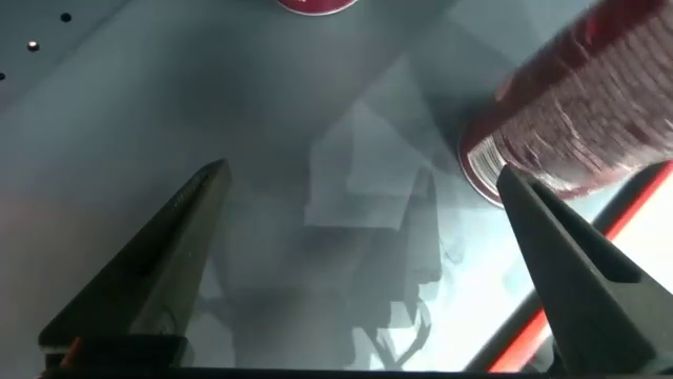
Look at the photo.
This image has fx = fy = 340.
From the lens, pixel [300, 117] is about 7.6 inches away.
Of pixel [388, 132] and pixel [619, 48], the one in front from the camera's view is pixel [619, 48].
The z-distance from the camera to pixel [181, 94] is 7.7 inches.
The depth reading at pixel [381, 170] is 7.4 inches.
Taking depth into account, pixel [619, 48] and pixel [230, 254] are 6.7 inches apart.
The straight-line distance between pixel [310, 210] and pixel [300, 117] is 2.1 inches.
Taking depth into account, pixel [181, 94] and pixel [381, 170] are 4.8 inches apart.
